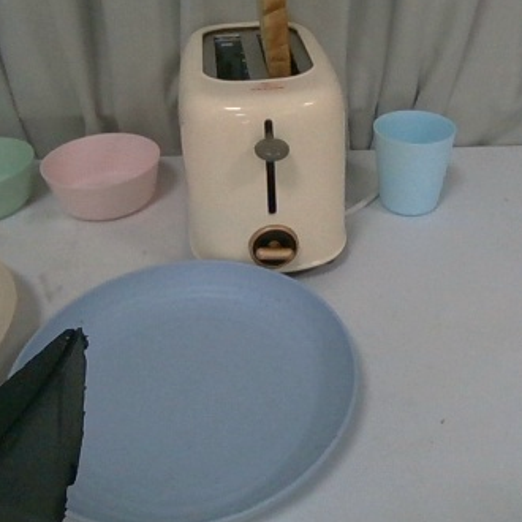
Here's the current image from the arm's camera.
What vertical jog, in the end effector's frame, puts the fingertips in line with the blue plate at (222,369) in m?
Down 0.258 meters
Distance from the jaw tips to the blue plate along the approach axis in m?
Roughly 0.243 meters
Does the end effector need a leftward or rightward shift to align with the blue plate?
Left
